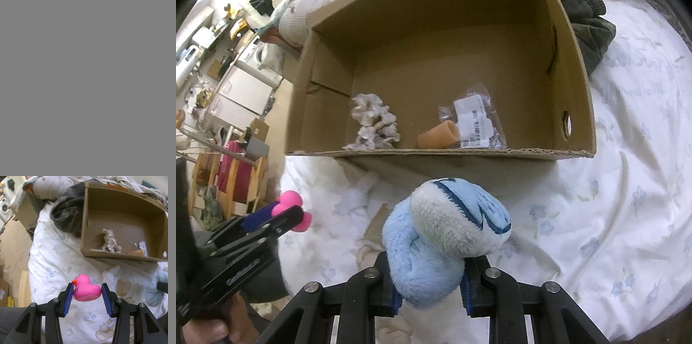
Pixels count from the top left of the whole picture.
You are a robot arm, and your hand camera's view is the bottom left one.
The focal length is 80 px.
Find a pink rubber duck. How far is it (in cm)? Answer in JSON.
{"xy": [86, 288], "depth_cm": 10.5}
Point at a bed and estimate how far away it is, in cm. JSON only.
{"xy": [52, 258], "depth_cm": 21.6}
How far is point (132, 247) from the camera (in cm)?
22.3
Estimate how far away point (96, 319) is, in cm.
16.1
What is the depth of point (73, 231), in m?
0.231
